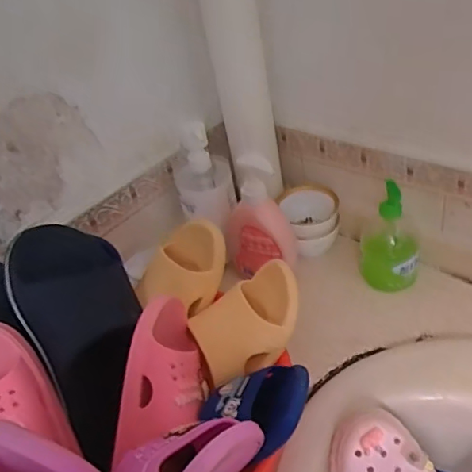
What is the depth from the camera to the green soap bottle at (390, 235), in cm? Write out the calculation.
Edges: (392, 179), (387, 292)
Actual span across the view ≈ 15.7 cm
Apparent span = √((392 − 387)² + (292 − 179)²) = 113 px
Focal length ≈ 520 px
Distance = focal length × actual span ÷ apparent span = 520 × 15.7 ÷ 113 = 72.2 cm
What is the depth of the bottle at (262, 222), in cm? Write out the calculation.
Edges: (241, 155), (267, 263)
Actual span across the view ≈ 15.8 cm
Apparent span = √((267 − 241)² + (263 − 155)²) = 111 px
Distance = focal length × actual span ÷ apparent span = 520 × 15.8 ÷ 111 = 74.0 cm
